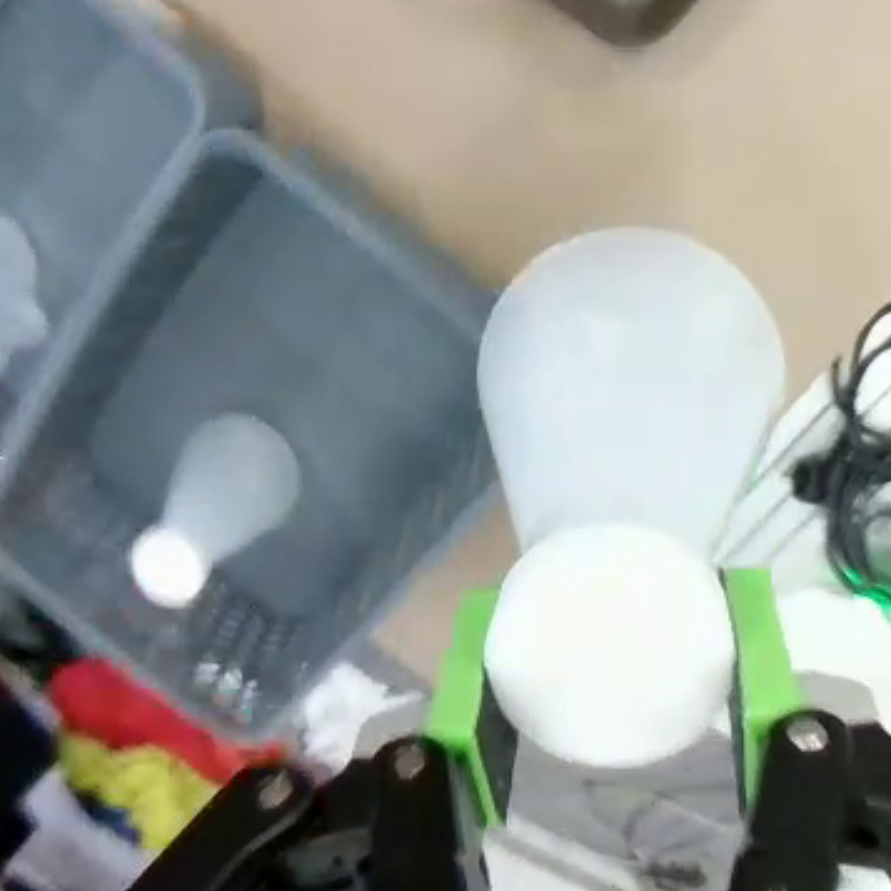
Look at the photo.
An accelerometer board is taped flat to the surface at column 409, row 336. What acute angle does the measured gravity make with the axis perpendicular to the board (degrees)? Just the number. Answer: 2
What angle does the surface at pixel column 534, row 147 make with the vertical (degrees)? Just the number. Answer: 90
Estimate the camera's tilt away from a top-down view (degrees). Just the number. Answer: 24
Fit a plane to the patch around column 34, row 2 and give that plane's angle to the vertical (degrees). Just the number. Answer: 89
